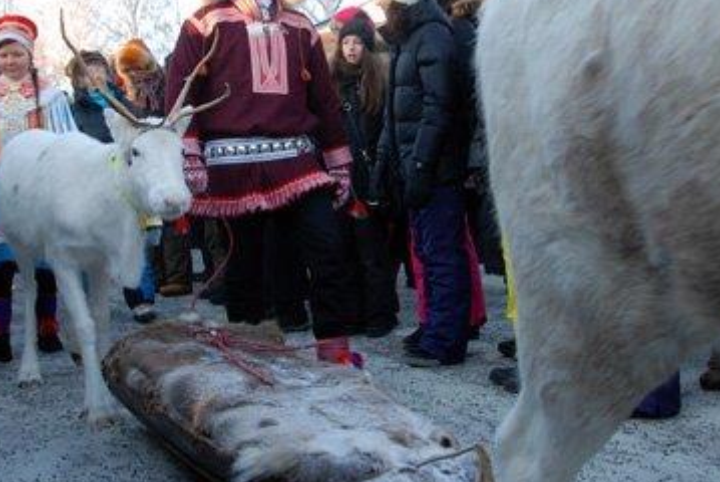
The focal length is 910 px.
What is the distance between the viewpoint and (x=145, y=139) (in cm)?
402

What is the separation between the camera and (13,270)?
5.74 metres

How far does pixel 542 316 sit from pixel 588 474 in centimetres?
164

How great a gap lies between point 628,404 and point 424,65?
328cm

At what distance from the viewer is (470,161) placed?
16.7 feet

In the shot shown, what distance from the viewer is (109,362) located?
3.69m

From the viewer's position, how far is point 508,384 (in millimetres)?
4380

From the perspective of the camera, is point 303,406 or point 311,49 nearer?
point 303,406

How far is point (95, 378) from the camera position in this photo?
4.15 meters

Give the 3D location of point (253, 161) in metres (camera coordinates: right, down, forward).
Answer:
(-0.48, -0.36, 4.09)

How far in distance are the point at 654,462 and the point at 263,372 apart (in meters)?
1.42

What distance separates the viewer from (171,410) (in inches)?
120

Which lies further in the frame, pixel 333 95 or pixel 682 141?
pixel 333 95

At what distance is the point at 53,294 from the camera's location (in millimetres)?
5836

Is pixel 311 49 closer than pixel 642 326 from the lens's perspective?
No

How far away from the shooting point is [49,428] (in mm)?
4072

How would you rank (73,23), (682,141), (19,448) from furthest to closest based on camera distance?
(73,23) > (19,448) > (682,141)

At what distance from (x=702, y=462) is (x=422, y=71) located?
7.81ft

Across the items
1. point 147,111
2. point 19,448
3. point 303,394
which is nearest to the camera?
point 303,394

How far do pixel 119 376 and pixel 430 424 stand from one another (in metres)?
1.46

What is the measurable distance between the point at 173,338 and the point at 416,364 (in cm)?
174

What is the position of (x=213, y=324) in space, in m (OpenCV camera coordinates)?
(-0.62, 0.35, 3.84)

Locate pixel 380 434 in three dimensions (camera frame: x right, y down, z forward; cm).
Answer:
(5, 53, 250)
